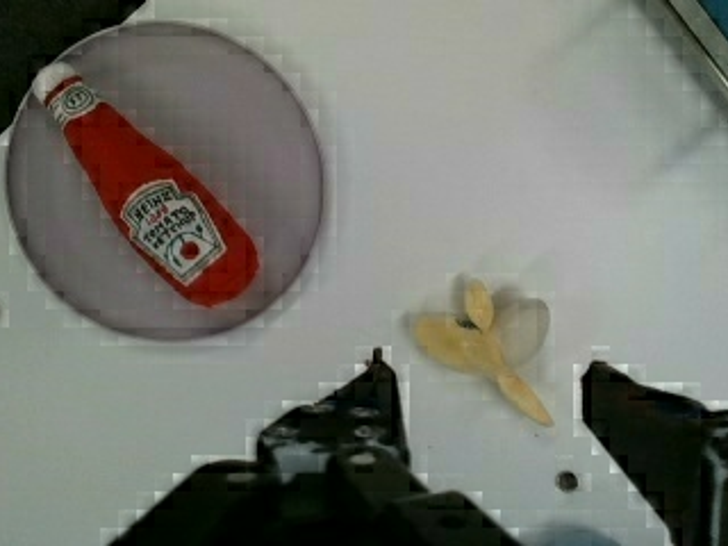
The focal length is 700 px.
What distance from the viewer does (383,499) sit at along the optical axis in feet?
0.314

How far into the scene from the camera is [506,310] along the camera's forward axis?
0.569m

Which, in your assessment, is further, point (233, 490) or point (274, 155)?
point (274, 155)

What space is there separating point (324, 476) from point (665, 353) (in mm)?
532

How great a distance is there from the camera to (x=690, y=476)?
0.133 m

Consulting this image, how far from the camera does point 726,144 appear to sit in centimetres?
58.1

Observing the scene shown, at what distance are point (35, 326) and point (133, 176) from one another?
154 millimetres

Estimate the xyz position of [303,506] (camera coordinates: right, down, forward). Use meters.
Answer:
(-0.009, 0.035, 0.106)

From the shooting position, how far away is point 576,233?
573mm

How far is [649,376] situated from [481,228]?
18.1 cm

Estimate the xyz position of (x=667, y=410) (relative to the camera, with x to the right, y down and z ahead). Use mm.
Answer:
(62, 28, 144)

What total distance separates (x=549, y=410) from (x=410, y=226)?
18.7 centimetres

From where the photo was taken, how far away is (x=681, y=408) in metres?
0.141

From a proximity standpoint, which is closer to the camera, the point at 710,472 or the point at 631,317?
the point at 710,472

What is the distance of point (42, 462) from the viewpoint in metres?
0.555

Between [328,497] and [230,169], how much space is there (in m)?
0.476

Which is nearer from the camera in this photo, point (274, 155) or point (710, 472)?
point (710, 472)

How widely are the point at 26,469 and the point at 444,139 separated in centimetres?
42.7

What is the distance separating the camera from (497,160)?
1.901 feet

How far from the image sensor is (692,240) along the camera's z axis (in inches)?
22.77

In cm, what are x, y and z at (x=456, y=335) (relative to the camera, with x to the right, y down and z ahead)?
(7.4, 5.0, 56.6)
